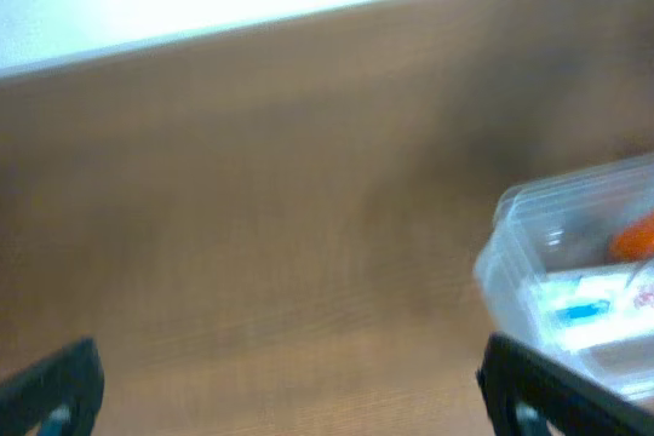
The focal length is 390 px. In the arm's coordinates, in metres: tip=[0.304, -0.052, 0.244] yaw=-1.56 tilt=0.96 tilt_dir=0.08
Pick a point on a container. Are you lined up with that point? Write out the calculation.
Container: at (558, 292)
Where the gripper would land if lowered vertically: (323, 409)
Error right in the picture: about 0.193 m
Error up in the picture: about 0.085 m
Picture right, in the arm's axes = (cos(yaw), sin(yaw)) = (cos(-1.56), sin(-1.56)) = (0.011, -1.000)
Picture up, in the arm's axes = (-sin(yaw), cos(yaw)) = (1.000, 0.011)
Move = error right * picture right + error up * picture up = 0.193 * (0.011, -1.000) + 0.085 * (1.000, 0.011) = (0.087, -0.192) m
Goal = tip + move = (0.304, -0.052) + (0.087, -0.192) = (0.391, -0.244) m
Length of the move = sqrt(0.087^2 + (-0.192)^2) = 0.211 m
Lined up (within 0.02 m)? 0.211 >= 0.02, so no
